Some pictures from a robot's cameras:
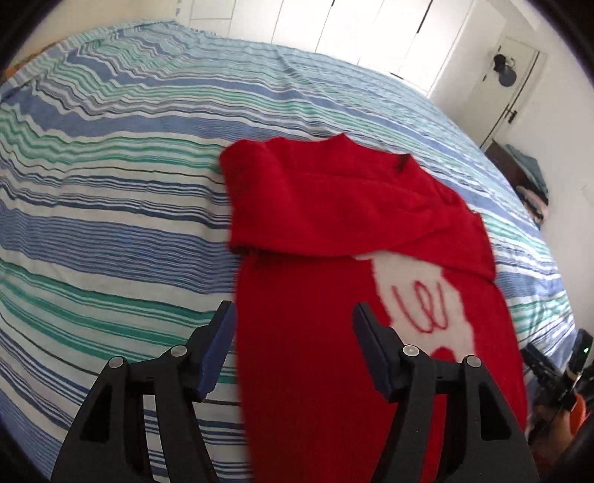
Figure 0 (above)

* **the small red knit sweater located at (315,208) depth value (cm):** 22.6
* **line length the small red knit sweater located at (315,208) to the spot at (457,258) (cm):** 20.2
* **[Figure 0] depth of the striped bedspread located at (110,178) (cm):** 18.7
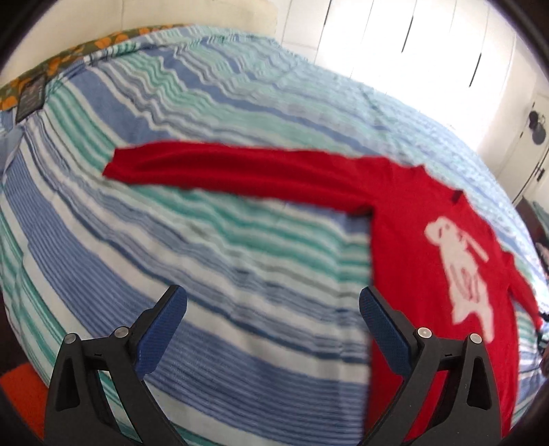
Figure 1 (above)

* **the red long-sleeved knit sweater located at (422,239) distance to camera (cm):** 21.5
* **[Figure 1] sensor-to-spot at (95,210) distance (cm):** 15.9
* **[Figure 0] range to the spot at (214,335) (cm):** 8.4
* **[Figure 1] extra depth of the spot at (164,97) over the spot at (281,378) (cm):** 18.3
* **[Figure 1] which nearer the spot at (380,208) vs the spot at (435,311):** spot at (435,311)
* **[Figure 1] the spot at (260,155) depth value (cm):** 23.7
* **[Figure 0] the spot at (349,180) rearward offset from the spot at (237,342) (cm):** 13.0
